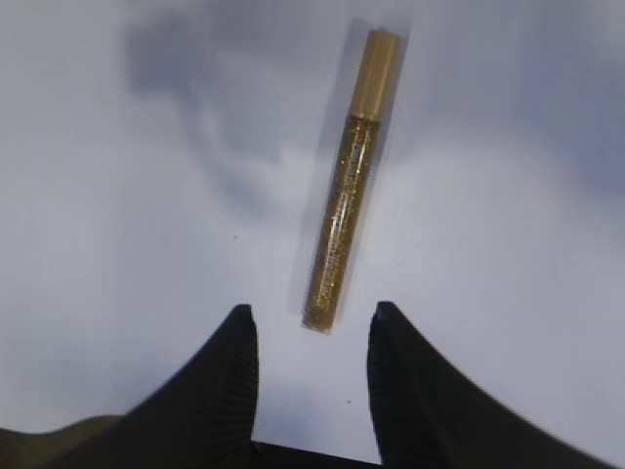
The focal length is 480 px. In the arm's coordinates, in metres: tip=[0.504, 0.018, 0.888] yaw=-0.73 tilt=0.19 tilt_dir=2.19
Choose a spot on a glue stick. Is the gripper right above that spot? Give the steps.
Glue stick: at (345, 207)
Spot straight below the gripper: (342, 203)
Error right in the image ≈ 0.001 m
Error up in the image ≈ -0.001 m
Image right, in the arm's axes = (cos(yaw), sin(yaw)) = (cos(-0.73), sin(-0.73)) = (0.745, -0.667)
Image up, in the arm's axes = (-sin(yaw), cos(yaw)) = (0.667, 0.745)
Move = error right * image right + error up * image up = 0.001 * (0.745, -0.667) + (-0.001) * (0.667, 0.745) = (0.000, -0.001) m
Target = tip + move = (0.504, 0.018) + (0.000, -0.001) = (0.504, 0.017) m
Length of the move = sqrt(0.000^2 + (-0.001)^2) = 0.001 m
Lined up (within 0.02 m)? 0.001 < 0.02, so yes
